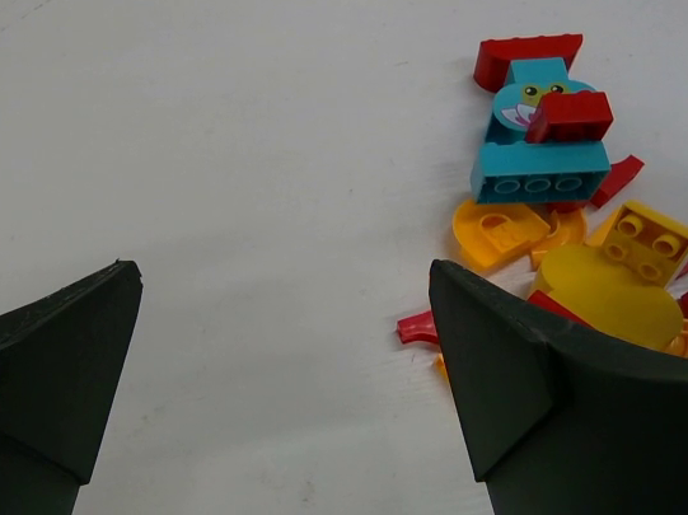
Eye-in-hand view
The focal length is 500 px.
1 centimeter wide hole, the red block at 566,117 pass or not -> No.
how far apart the red block at 566,117 and the teal face block at 520,172
Answer in centimetres. Round it. -> ~3 centimeters.
